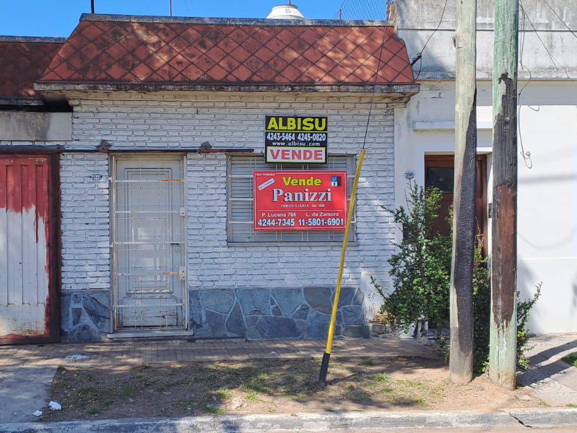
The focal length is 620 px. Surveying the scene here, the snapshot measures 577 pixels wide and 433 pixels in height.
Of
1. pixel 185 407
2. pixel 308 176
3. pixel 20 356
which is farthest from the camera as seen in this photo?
pixel 308 176

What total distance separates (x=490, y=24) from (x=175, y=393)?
6526mm

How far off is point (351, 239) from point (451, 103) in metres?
2.28

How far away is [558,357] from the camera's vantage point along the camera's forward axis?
7696 mm

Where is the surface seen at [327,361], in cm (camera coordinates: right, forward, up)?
(37, 615, -141)

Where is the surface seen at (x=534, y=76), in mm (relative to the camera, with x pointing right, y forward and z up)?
(3344, 8997, 1920)

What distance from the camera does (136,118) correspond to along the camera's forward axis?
318 inches

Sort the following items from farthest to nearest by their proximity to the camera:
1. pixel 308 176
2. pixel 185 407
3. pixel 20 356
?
pixel 308 176 > pixel 20 356 > pixel 185 407

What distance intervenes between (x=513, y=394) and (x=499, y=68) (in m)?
3.12

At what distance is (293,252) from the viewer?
8.48 m

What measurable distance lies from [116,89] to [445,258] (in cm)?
438

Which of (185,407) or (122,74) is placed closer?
(185,407)

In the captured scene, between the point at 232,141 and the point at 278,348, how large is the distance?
2.78m

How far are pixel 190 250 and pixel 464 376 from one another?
373 cm

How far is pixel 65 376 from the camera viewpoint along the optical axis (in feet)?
20.5

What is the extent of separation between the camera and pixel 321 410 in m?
5.59

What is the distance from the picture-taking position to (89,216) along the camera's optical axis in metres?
7.95

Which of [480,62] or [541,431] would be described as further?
[480,62]

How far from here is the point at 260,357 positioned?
23.9 feet

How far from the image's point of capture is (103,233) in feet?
26.2

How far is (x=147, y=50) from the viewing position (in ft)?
26.5

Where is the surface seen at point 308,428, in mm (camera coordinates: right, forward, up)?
(165, 5360, -1803)

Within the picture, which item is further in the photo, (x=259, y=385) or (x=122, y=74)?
(x=122, y=74)
